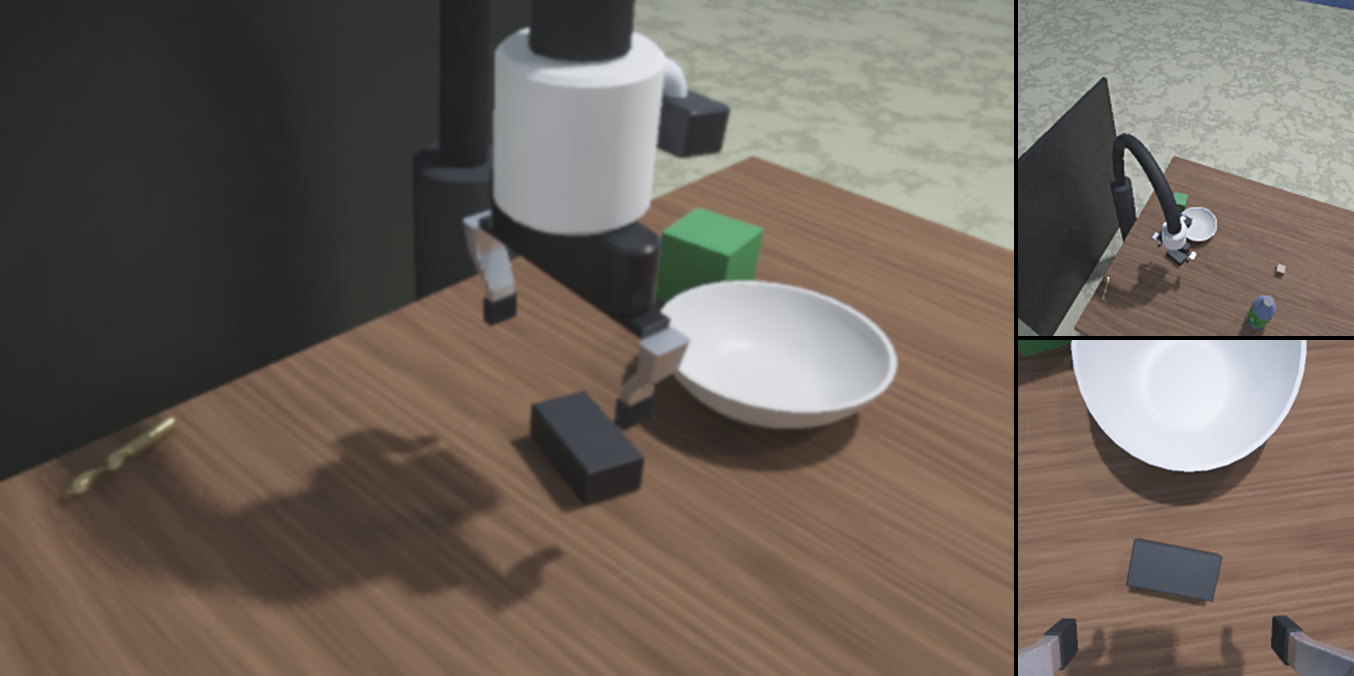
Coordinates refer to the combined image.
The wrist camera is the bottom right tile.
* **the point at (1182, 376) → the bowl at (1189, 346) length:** 2.2 centimetres
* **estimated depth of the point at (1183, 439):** 19.3 centimetres
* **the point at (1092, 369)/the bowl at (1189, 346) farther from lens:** The bowl at (1189, 346)
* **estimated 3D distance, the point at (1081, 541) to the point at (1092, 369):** 12.3 centimetres
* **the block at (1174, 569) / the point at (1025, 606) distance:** 13.9 centimetres
